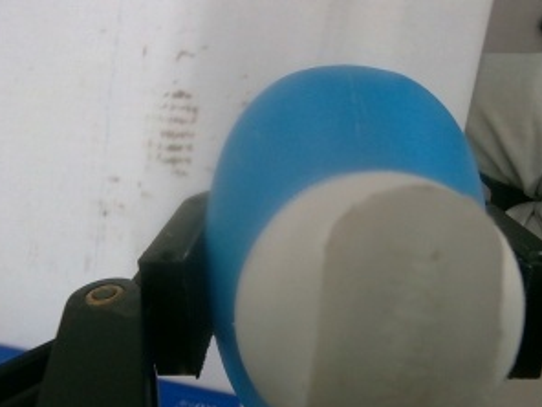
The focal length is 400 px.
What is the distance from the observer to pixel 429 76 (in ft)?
1.046

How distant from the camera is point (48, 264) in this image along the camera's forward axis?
0.374 meters

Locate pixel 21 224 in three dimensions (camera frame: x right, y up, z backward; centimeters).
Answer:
(-22.6, -1.9, -37.3)

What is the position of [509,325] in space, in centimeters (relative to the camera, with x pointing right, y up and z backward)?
(3.9, -2.0, -6.2)

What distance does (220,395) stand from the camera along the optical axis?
364mm

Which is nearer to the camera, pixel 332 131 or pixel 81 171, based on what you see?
pixel 332 131

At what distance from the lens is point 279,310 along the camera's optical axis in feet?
0.204

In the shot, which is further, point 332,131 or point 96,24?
point 96,24

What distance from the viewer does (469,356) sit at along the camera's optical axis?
6.1 centimetres

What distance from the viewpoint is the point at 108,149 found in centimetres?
35.5

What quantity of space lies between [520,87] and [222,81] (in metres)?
0.335

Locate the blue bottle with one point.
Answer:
(337,151)

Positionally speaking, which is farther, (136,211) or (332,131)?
(136,211)

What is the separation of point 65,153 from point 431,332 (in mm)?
369

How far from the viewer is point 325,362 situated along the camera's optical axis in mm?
60

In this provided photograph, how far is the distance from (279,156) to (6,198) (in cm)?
38.0

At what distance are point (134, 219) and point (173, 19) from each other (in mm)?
173

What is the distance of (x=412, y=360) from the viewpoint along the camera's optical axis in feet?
0.198
